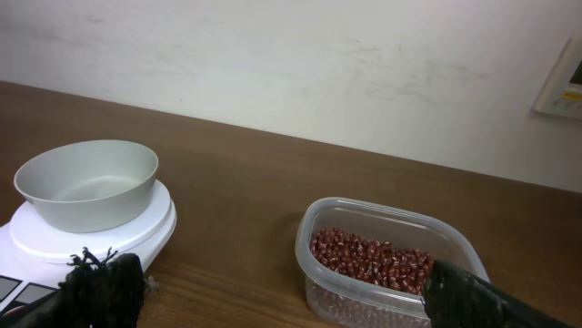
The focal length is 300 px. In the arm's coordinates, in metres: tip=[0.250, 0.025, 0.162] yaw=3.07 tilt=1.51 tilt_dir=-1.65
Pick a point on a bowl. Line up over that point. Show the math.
Bowl: at (85, 182)
Spot straight below the gripper: below the image
Offset right in the image ≈ -0.220 m
Offset up in the image ≈ 0.216 m
Image right, in the arm's axes = (cos(yaw), sin(yaw)) = (cos(3.07), sin(3.07)) = (-0.997, 0.072)
Image up, in the arm's axes = (-sin(yaw), cos(yaw)) = (-0.072, -0.997)
Move = offset right * image right + offset up * image up = -0.220 * (-0.997, 0.072) + 0.216 * (-0.072, -0.997) = (0.204, -0.231) m
Goal = tip + move = (0.250, 0.025) + (0.204, -0.231) = (0.454, -0.206) m
Distance to move = sqrt(0.204^2 + (-0.231)^2) = 0.308 m
Lined up already (within 0.02 m)? 0.308 >= 0.02, so no
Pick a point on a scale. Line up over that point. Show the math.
Scale: at (37, 246)
Spot straight below the gripper: below the image
Offset right in the image ≈ -0.212 m
Offset up in the image ≈ 0.128 m
Image right, in the arm's axes = (cos(yaw), sin(yaw)) = (cos(3.07), sin(3.07)) = (-0.997, 0.072)
Image up, in the arm's axes = (-sin(yaw), cos(yaw)) = (-0.072, -0.997)
Move = offset right * image right + offset up * image up = -0.212 * (-0.997, 0.072) + 0.128 * (-0.072, -0.997) = (0.202, -0.143) m
Goal = tip + move = (0.250, 0.025) + (0.202, -0.143) = (0.452, -0.118) m
Distance to move = sqrt(0.202^2 + (-0.143)^2) = 0.247 m
Lined up already (within 0.02 m)? 0.247 >= 0.02, so no
